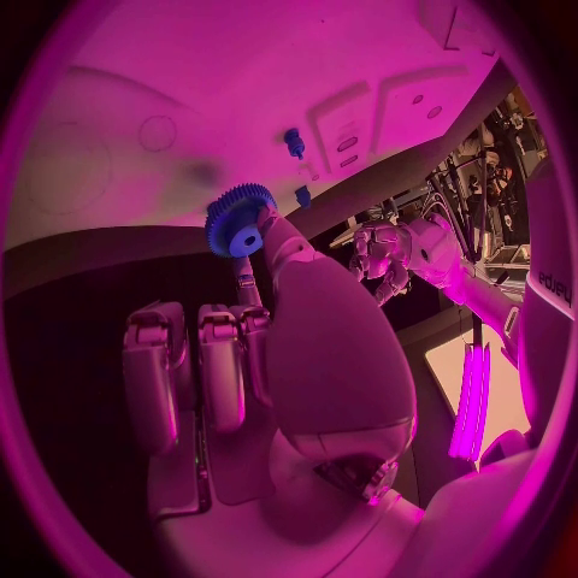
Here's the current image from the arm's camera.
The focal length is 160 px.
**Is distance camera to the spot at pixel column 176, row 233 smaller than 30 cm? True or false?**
true

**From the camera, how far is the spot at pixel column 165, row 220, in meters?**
0.137 m

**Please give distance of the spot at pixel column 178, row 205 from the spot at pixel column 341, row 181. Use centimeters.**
24.7 cm

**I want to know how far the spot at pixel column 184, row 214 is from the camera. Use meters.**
0.148 m

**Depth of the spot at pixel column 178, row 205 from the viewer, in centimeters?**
12.9 cm

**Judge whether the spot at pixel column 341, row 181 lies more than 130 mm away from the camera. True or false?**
true

